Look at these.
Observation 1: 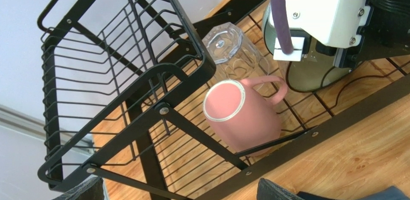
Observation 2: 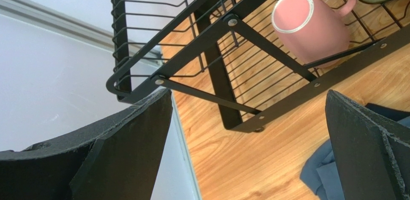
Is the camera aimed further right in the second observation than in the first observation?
No
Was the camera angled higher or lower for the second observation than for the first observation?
Lower
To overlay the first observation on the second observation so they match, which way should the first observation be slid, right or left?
Right
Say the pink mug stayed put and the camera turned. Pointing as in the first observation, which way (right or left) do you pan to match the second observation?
Left
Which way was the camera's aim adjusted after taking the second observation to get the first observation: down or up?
Up
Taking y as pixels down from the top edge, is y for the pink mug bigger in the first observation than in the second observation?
Yes
